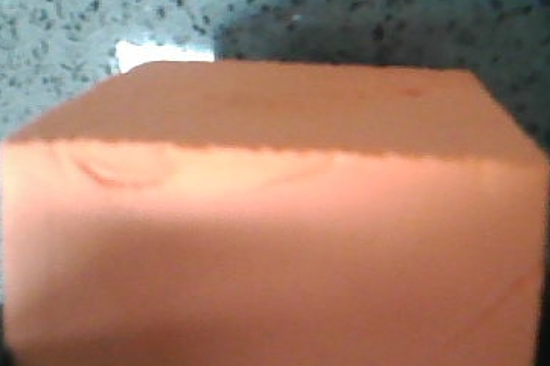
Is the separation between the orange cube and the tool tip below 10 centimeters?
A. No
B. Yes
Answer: B
